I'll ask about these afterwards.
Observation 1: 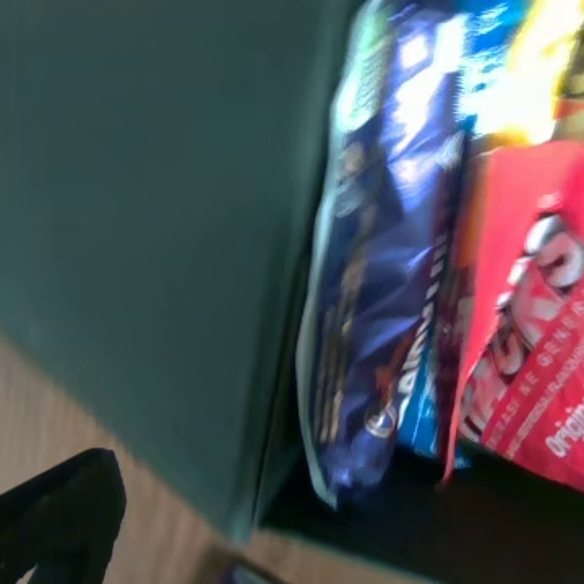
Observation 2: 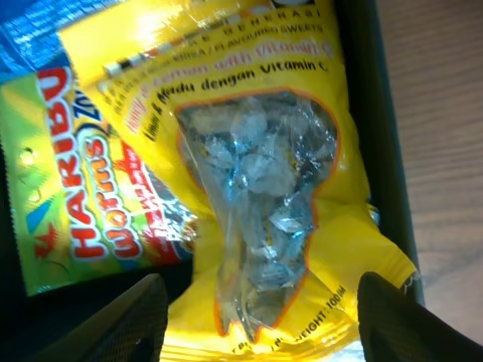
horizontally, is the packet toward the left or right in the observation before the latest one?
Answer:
right
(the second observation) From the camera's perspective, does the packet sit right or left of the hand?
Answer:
left
